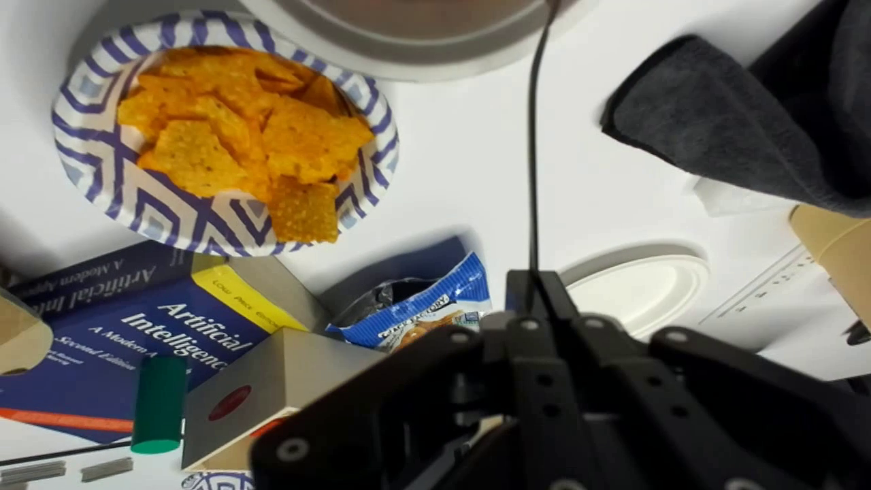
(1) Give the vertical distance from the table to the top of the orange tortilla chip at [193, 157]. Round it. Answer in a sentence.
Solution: Its top is 1 inch up.
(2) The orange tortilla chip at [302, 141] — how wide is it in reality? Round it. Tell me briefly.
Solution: 2 inches, roughly.
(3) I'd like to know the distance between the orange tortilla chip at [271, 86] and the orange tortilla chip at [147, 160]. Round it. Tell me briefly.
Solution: Just about 3 inches.
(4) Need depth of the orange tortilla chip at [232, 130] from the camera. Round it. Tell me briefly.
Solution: 10 inches, roughly.
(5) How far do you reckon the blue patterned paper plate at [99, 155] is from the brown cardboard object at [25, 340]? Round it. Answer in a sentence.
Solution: The distance is about 6 inches.
